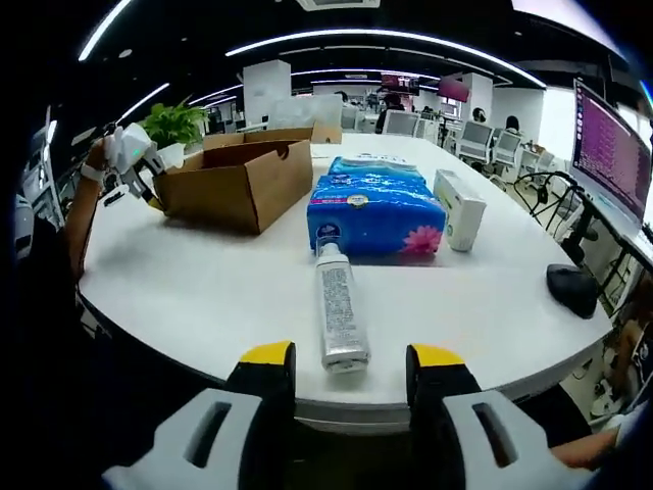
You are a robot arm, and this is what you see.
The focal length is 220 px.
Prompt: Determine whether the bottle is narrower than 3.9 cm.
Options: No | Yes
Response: Yes

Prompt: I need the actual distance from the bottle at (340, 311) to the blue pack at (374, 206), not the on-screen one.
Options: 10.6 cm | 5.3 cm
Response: 10.6 cm

